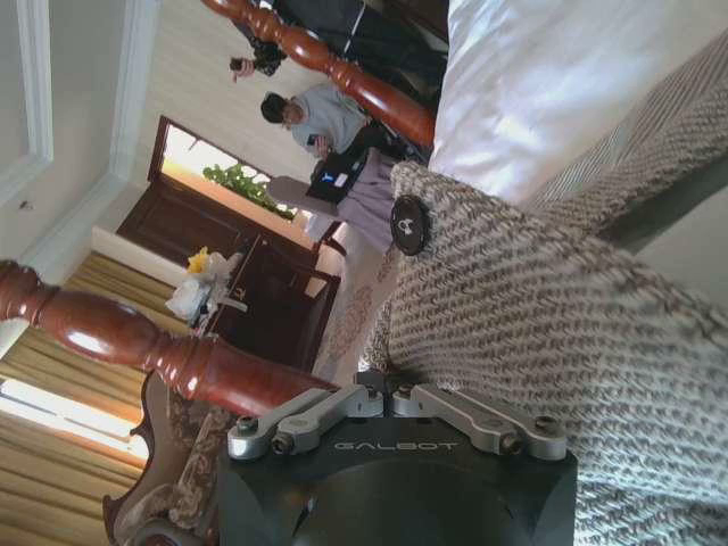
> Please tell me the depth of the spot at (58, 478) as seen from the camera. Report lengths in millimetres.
3935 millimetres.
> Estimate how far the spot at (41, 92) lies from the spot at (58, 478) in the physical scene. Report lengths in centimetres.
323.3 centimetres.
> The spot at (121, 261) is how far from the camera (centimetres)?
490.4 centimetres.
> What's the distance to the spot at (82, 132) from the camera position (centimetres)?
382.3 centimetres.
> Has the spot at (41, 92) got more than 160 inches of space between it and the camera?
Nope.
